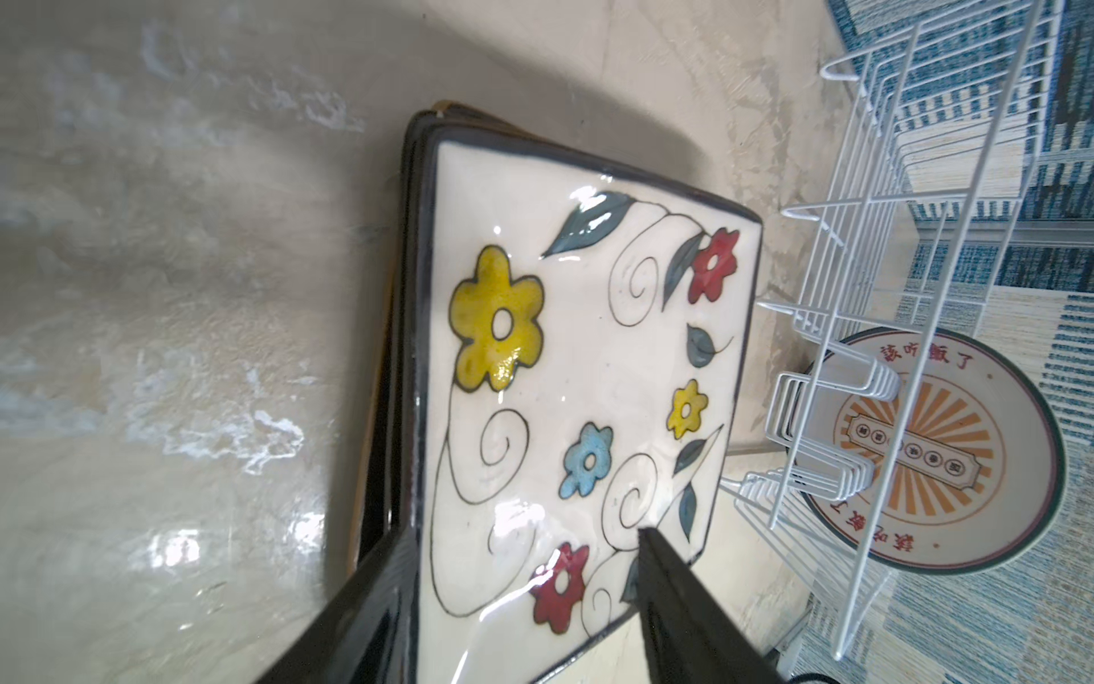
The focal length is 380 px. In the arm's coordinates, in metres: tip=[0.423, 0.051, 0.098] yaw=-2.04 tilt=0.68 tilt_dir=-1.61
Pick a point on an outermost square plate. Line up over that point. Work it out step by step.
Outermost square plate: pixel (579, 281)
Spot straight below the gripper: (445, 471)
Gap right in the image ≈ 0.064 m
Gap up in the image ≈ 0.056 m
Image right, in the arm's axes = (cos(yaw), sin(yaw)) = (cos(-2.04), sin(-2.04)) = (-0.452, -0.892)
Image up, in the arm's axes = (-sin(yaw), cos(yaw)) = (0.892, -0.452)
Move = gap right · image right + gap up · image up = 0.064 · (-0.452, -0.892) + 0.056 · (0.892, -0.452) = (0.021, -0.082) m
Target = tip + move = (0.423, 0.051) + (0.021, -0.082) = (0.444, -0.031) m
Distance to move = √(0.021² + (-0.082)²) = 0.085 m
Lined up to begin with (within 0.02 m)? 0.085 ≥ 0.02, so no
